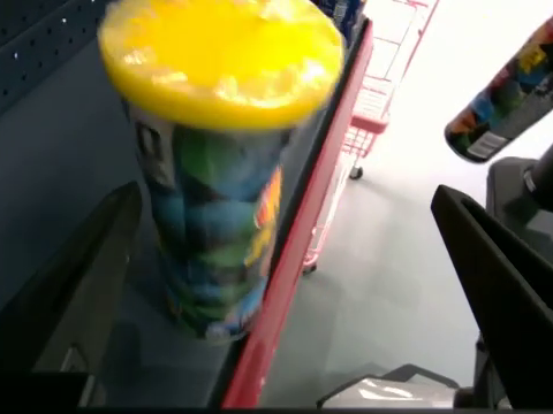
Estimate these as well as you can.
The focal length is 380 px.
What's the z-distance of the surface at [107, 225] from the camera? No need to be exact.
4 inches

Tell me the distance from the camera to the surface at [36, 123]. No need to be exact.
14 inches

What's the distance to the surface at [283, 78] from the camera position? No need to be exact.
4 inches

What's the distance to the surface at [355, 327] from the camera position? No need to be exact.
50 inches

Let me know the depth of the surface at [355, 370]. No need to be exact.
47 inches

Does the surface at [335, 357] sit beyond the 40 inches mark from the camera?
yes

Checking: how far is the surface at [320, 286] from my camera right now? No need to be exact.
53 inches

